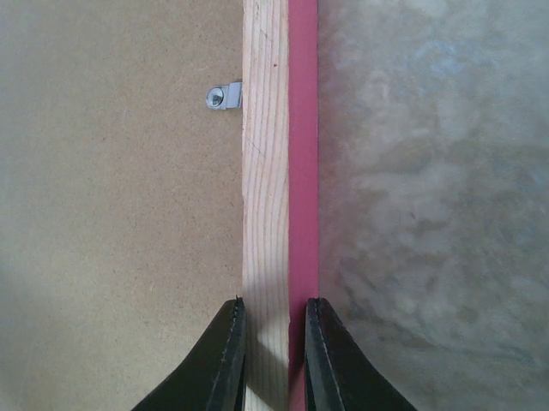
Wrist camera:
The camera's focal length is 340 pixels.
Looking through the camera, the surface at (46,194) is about 194 millimeters away.
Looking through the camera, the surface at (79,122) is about 176 millimeters away.
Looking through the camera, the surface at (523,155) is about 76 millimeters away.
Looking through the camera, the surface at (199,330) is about 131 millimeters away.
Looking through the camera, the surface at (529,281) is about 75 millimeters away.
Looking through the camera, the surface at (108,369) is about 162 millimeters away.
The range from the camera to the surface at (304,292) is 91 millimeters.
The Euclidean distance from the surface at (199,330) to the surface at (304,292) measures 61 millimeters.
